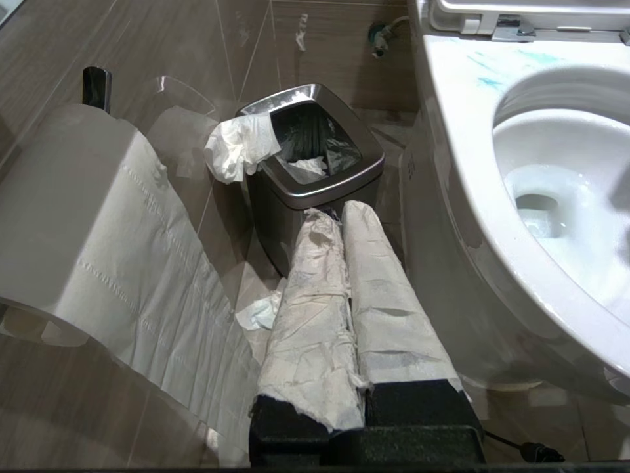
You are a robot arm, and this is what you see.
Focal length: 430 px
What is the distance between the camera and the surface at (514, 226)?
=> approximately 41.6 centimeters
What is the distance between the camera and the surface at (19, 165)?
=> approximately 18.6 centimeters
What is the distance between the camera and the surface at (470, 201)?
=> approximately 43.7 centimeters
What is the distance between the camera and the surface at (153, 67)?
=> approximately 41.4 centimeters
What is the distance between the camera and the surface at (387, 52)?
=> approximately 103.3 centimeters
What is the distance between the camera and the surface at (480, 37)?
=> approximately 58.5 centimeters
